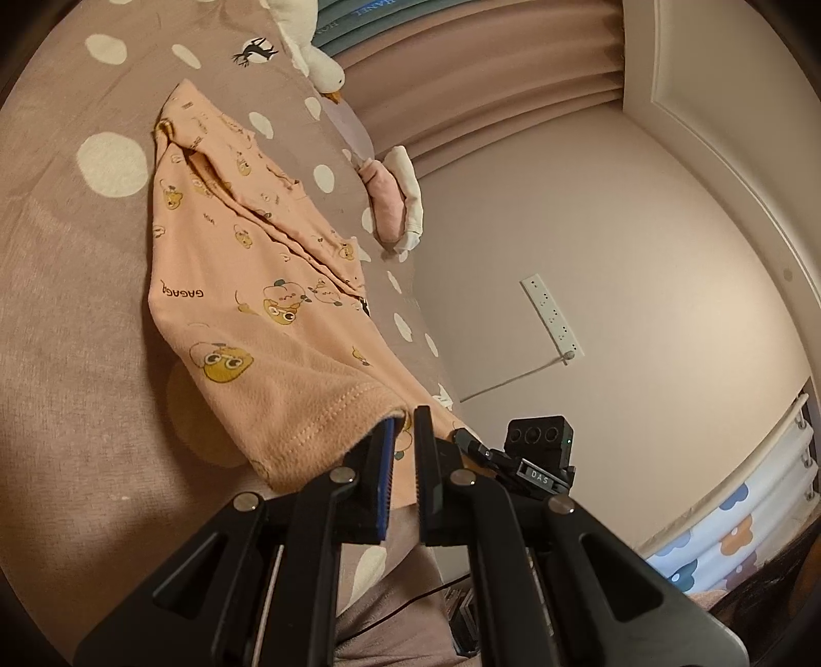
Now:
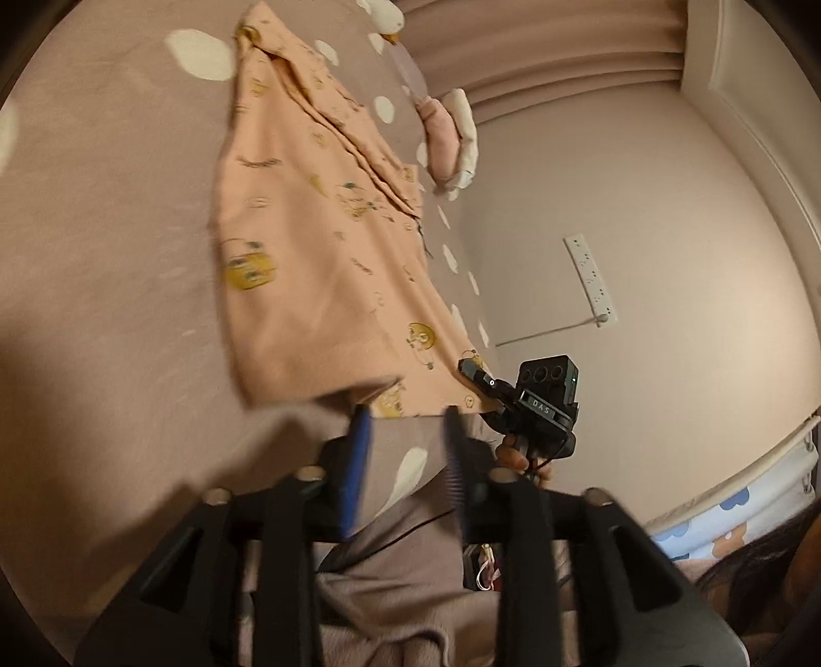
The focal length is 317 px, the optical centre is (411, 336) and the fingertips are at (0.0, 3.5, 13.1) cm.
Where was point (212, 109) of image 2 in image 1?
[122, 237]
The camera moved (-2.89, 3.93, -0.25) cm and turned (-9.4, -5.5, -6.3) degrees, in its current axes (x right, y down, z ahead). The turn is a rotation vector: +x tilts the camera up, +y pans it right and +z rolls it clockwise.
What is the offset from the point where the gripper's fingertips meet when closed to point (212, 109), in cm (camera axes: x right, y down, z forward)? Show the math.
In image 1: (122, 237)
Lens distortion: too large to triangulate
Estimated depth ≈ 11.5 cm
Right of the camera ≈ -11.2 cm
Down from the camera ≈ -12.8 cm
From the fingertips = (right, down, depth) - fingertips = (-11.2, -12.8, 11.5) - (0.0, 3.5, 13.1) = (-11.2, -16.3, -1.6) cm
Between the fingers? no
